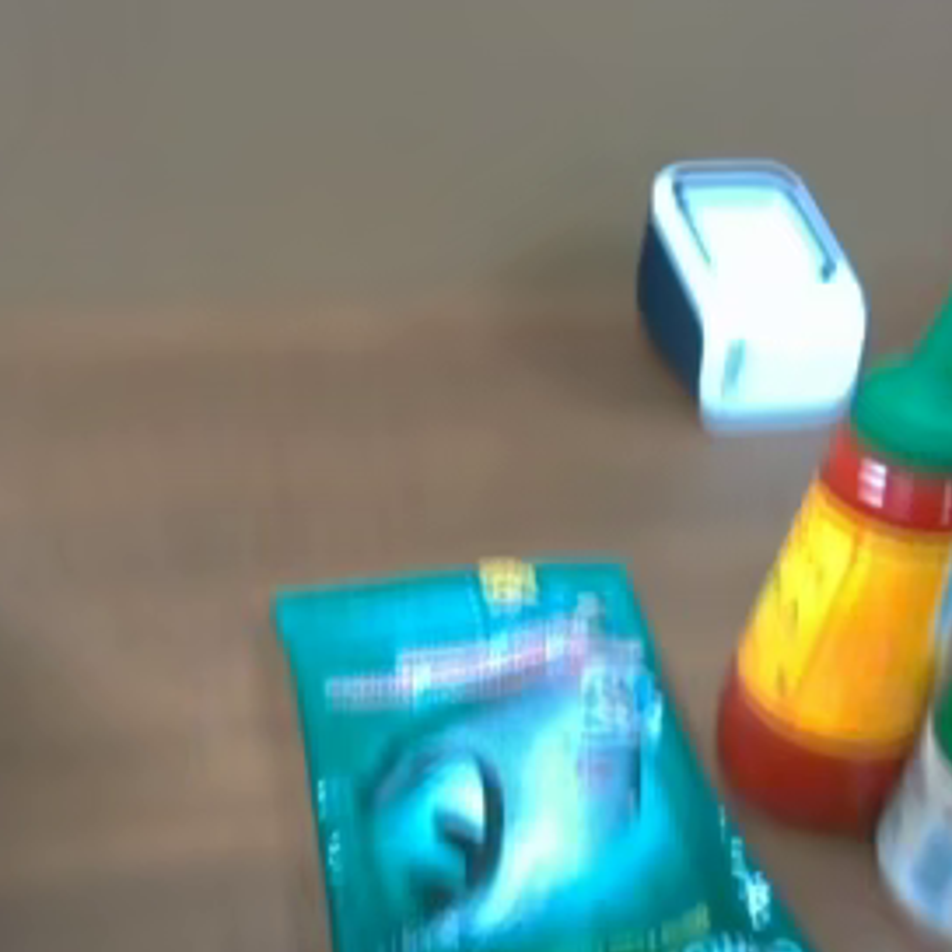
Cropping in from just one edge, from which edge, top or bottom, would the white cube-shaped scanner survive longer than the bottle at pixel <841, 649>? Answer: bottom
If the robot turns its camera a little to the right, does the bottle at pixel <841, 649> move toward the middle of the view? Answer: yes
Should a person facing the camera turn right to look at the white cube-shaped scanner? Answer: no
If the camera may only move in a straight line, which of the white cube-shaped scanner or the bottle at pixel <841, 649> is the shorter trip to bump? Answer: the bottle
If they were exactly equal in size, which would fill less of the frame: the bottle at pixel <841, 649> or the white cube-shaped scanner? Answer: the white cube-shaped scanner
